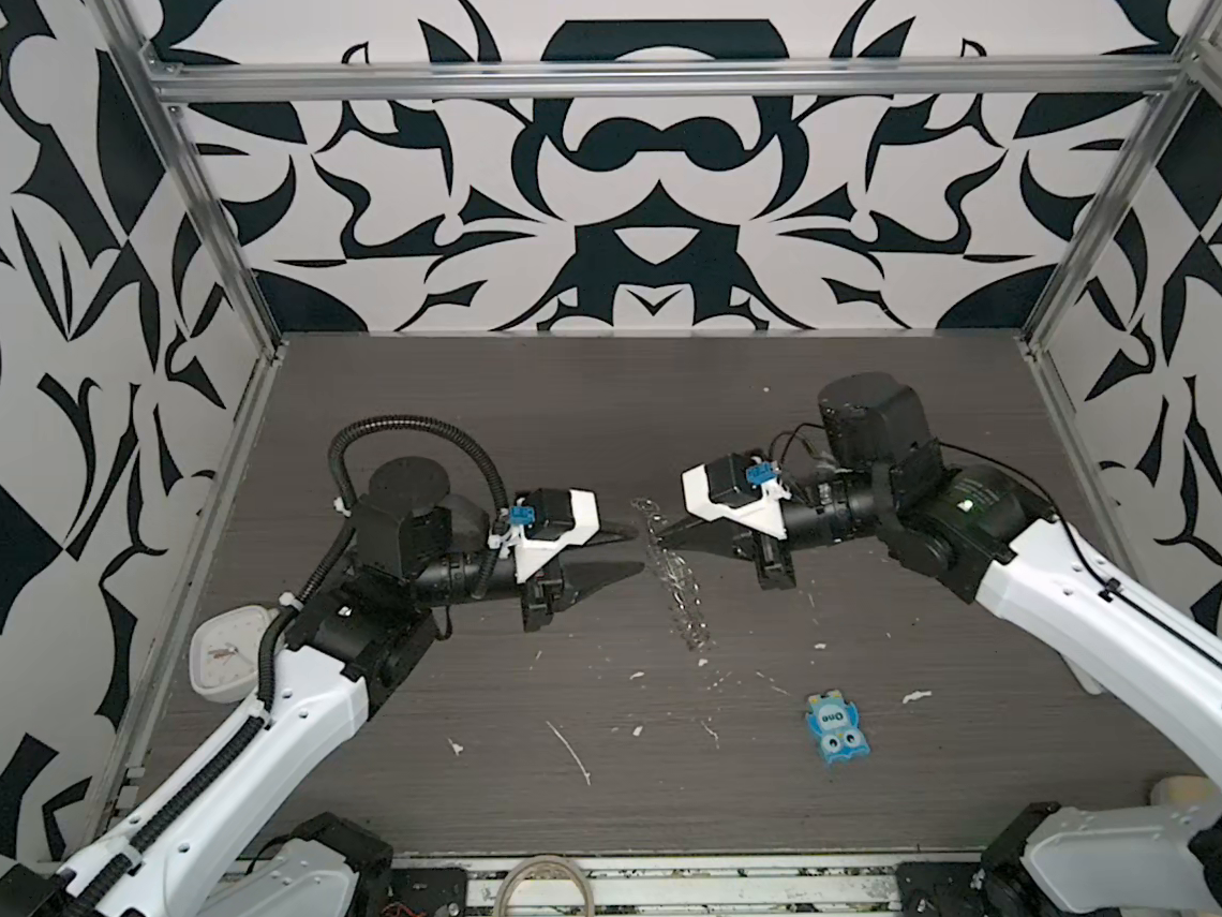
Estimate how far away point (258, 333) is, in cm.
123.2
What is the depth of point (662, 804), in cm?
82.0
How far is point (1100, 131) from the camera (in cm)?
101.5
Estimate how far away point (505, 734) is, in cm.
86.5
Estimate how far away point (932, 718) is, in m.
0.870
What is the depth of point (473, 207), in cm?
110.4
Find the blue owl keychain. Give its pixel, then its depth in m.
(835, 723), 0.850 m
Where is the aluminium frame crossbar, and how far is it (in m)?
(163, 78), 0.928 m
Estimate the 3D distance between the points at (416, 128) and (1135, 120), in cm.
88.9
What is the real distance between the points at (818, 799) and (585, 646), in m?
0.289
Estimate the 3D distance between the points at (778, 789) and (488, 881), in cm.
29.9
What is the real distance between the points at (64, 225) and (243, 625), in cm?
45.8
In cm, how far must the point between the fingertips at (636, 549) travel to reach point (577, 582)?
7.3
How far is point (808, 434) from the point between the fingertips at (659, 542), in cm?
15.1
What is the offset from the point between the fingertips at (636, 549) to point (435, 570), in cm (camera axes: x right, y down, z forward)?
-15.4, 0.5, -6.4
